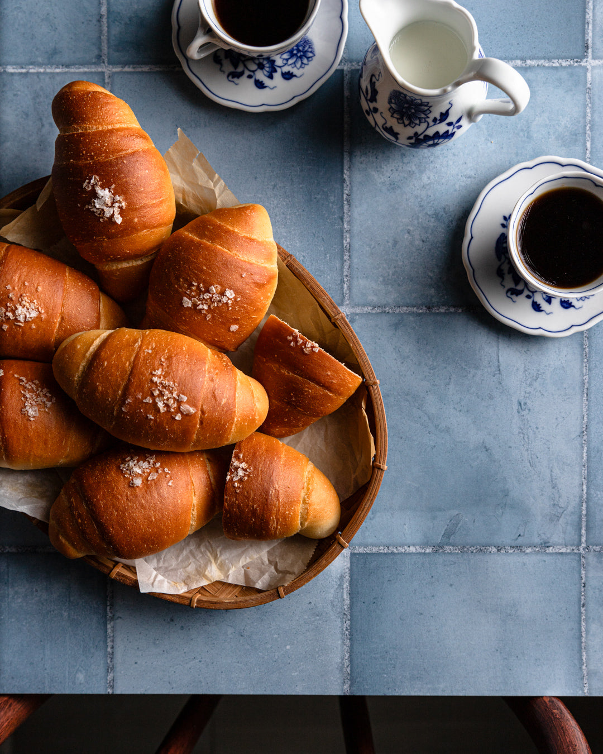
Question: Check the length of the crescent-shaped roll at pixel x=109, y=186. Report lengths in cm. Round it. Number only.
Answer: 15

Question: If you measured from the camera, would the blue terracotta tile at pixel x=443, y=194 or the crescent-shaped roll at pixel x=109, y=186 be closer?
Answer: crescent-shaped roll

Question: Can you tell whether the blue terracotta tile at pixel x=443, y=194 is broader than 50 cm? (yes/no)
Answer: no

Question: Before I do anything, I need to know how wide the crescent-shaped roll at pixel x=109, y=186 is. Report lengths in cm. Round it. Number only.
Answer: 8

